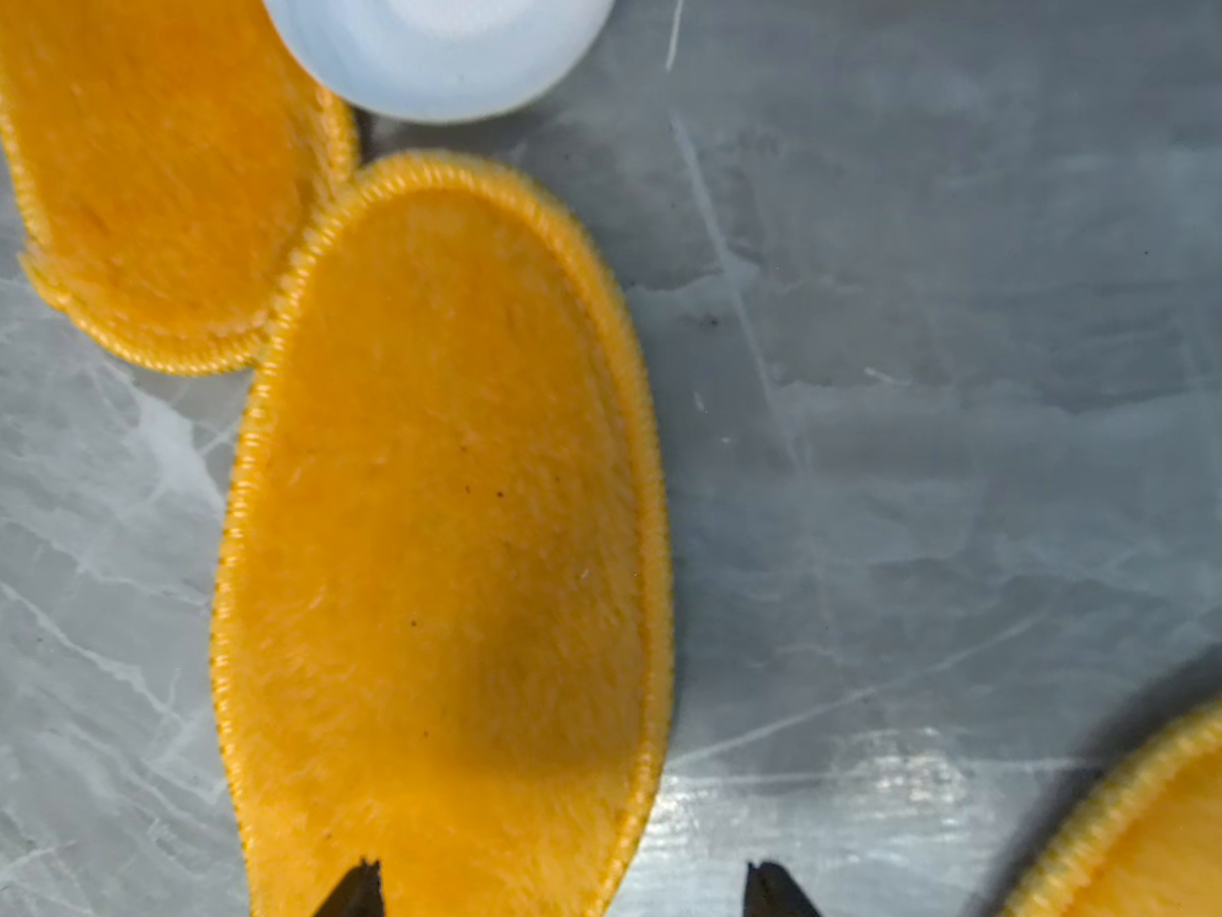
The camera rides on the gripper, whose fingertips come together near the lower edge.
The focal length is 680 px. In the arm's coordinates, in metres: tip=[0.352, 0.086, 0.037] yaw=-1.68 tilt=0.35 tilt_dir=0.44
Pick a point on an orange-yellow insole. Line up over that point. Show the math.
Orange-yellow insole: pixel (440, 663)
Going straight down, the gripper lands at: (590, 819)
Offset right in the picture ≈ -0.026 m
Offset up in the picture ≈ 0.024 m
Picture right, in the arm's axes = (cos(yaw), sin(yaw)) = (cos(-1.68), sin(-1.68)) = (-0.109, -0.994)
Picture up, in the arm's axes = (-sin(yaw), cos(yaw)) = (0.994, -0.109)
Move = offset right · picture right + offset up · picture up = -0.026 · (-0.109, -0.994) + 0.024 · (0.994, -0.109) = (0.027, 0.023) m
Goal = tip + move = (0.352, 0.086) + (0.027, 0.023) = (0.379, 0.109) m
Distance to move = √(0.027² + 0.023²) = 0.035 m
Lined up already (within 0.02 m)? 0.035 ≥ 0.02, so no
